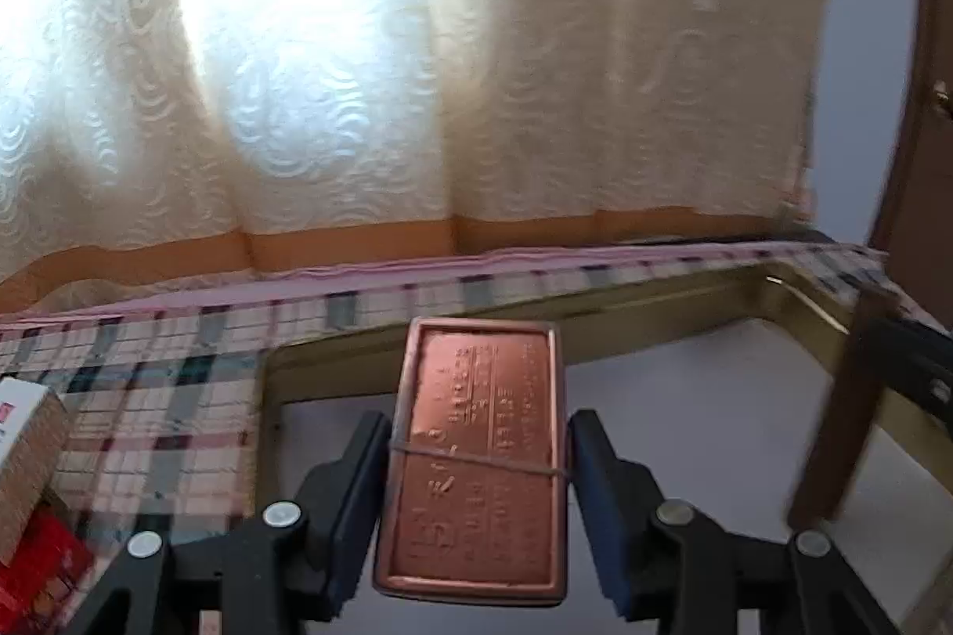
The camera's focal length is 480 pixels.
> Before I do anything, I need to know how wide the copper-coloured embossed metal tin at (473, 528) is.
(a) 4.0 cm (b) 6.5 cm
a
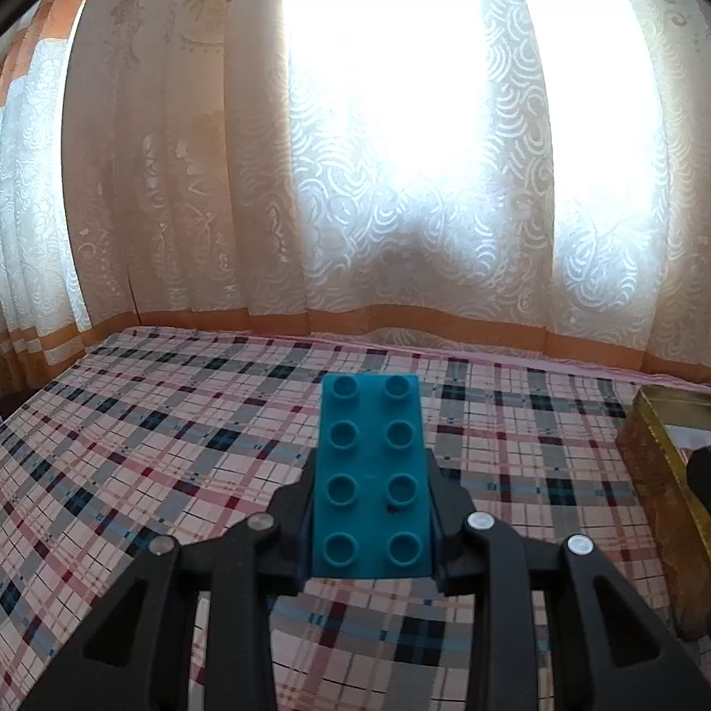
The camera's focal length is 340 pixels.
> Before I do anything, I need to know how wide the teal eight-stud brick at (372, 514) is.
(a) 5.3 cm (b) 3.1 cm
b
